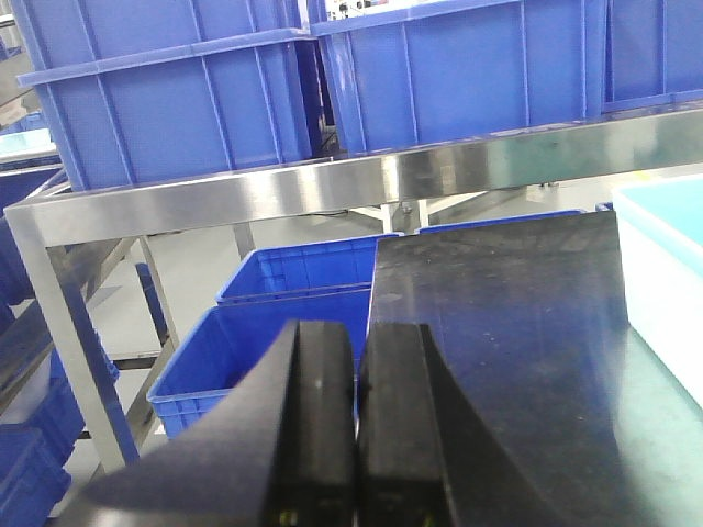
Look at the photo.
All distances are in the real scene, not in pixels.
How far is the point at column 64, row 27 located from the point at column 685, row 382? 71.3 centimetres
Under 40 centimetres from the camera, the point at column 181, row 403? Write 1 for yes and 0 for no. 0
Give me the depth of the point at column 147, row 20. 64.2 centimetres
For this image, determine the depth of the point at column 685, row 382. 33.0 centimetres
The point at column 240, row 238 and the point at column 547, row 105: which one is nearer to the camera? the point at column 547, row 105
